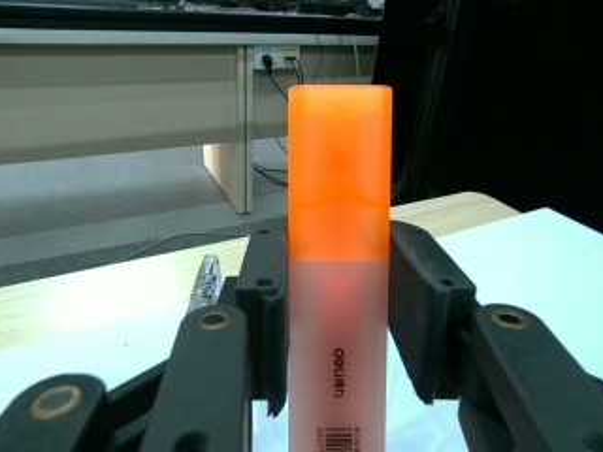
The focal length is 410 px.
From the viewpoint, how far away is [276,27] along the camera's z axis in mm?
1009

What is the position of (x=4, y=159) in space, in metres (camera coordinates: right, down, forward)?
(-0.968, -0.218, 1.327)

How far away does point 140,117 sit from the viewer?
1428 millimetres

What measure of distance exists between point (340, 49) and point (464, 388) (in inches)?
64.00

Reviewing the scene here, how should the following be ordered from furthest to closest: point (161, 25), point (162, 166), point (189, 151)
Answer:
point (189, 151)
point (162, 166)
point (161, 25)

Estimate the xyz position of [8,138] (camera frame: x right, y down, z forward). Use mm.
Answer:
(-938, -281, 1302)

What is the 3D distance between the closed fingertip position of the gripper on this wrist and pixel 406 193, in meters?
1.343

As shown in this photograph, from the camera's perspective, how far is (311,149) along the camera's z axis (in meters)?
0.085

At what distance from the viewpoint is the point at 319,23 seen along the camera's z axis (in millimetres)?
1049

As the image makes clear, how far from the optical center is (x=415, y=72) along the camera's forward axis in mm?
1242

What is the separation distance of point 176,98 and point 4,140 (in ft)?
1.817

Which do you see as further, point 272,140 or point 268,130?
point 272,140

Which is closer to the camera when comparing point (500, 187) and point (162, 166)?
point (500, 187)

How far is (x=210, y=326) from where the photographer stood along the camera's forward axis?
6.5cm

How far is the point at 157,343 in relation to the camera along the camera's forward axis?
0.264m

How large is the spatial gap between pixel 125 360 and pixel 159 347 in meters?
0.021

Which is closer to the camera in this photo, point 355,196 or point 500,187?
point 355,196

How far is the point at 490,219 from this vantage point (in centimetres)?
47.2

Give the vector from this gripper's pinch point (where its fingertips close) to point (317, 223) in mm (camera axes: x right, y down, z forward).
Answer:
(-7, -8, -28)

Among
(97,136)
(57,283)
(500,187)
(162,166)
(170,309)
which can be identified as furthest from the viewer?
(162,166)

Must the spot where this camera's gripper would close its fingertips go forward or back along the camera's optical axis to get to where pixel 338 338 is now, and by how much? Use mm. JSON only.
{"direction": "back", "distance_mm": 30}

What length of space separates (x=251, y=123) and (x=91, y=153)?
0.578 meters

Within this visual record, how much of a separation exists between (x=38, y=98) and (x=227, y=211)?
806 mm

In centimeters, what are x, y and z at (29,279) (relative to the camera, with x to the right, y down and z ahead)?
(-90.7, 17.9, 135.6)

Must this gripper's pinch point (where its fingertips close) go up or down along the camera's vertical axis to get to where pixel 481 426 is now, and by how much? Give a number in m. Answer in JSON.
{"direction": "down", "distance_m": 0.024}

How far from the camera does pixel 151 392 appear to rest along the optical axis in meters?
0.065

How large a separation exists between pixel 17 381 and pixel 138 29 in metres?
0.837
